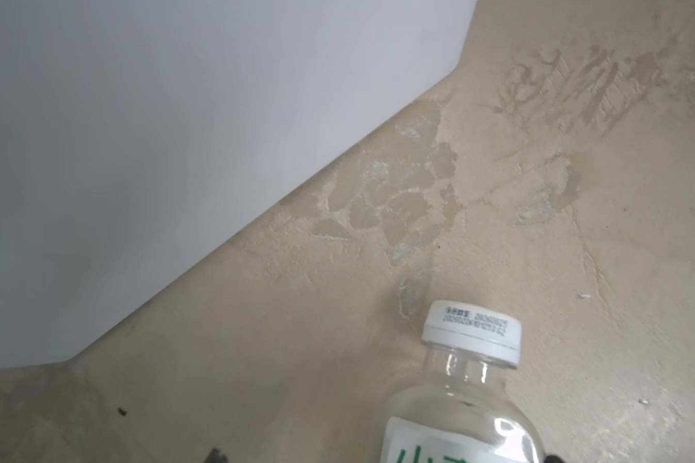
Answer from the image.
Question: Is the cap @ (470, 328) narrow enough to be grasped by fingers that can open only to 4 cm?
Answer: Yes

Question: Left or right: in which direction does the cap @ (470, 328) need to move to be horizontally centred, with the camera kept still?
Answer: Left

